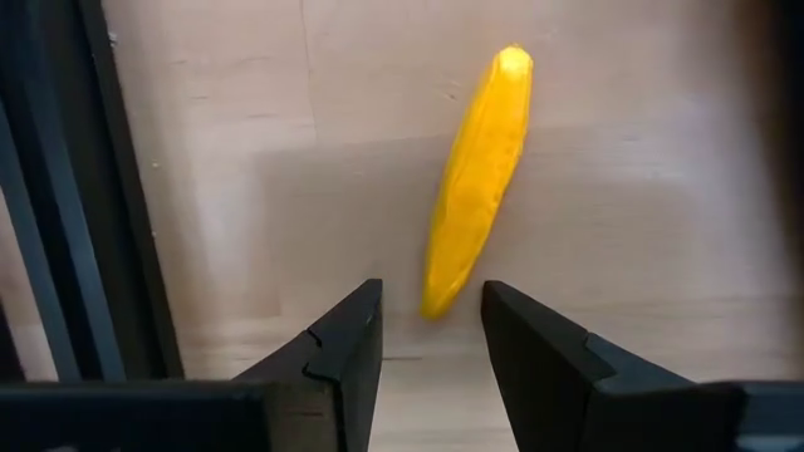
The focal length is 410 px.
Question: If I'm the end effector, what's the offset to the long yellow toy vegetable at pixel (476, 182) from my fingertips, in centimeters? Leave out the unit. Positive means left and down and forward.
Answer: -0.7, -3.3, -0.2

